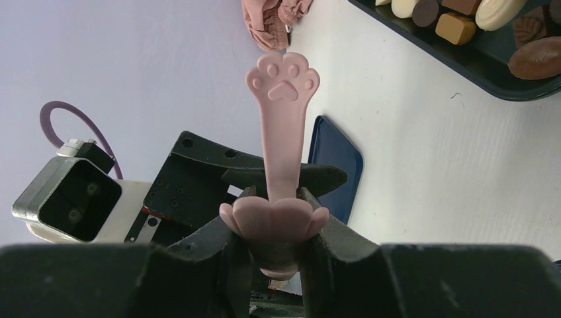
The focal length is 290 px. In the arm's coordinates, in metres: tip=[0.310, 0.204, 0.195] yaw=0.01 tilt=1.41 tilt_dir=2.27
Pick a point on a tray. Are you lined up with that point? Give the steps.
Tray: pixel (477, 59)
Spot straight below the gripper: (539, 182)
Offset right in the picture ≈ -0.037 m
Offset up in the picture ≈ 0.095 m
Picture right, in the arm's axes = (cos(yaw), sin(yaw)) = (cos(0.01), sin(0.01)) = (1.000, 0.010)
Picture up, in the arm's axes = (-sin(yaw), cos(yaw)) = (-0.010, 1.000)
Move = offset right * picture right + offset up * picture up = -0.037 * (1.000, 0.010) + 0.095 * (-0.010, 1.000) = (-0.038, 0.095) m
Target = tip + move = (0.310, 0.204) + (-0.038, 0.095) = (0.272, 0.299) m
Length of the move = sqrt((-0.038)^2 + 0.095^2) = 0.102 m
Lined up (within 0.02 m)? 0.102 >= 0.02, so no
